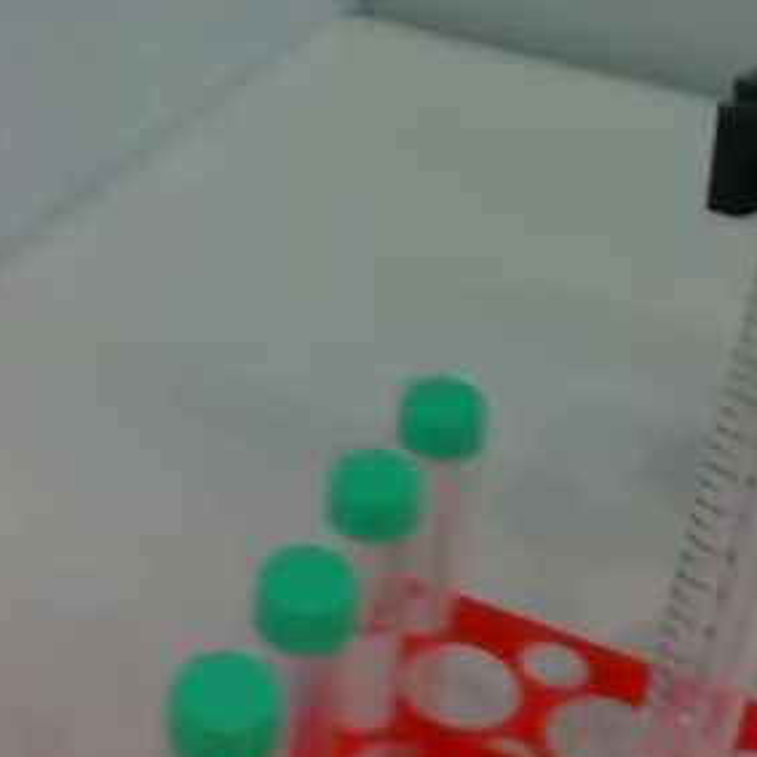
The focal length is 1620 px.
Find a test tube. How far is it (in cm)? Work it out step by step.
Pixel: (223, 710)
Edge pixels: (169, 720), (279, 720)
Size in pixels = 279 - 169 = 110 px
Physical size ≈ 2.0 cm
Depth = focal length * physical size / size in pixels = 1620 * 2.0 / 110 = 29.5 cm
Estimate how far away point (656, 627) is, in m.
0.498
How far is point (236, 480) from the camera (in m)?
0.542
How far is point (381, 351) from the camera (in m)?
0.620
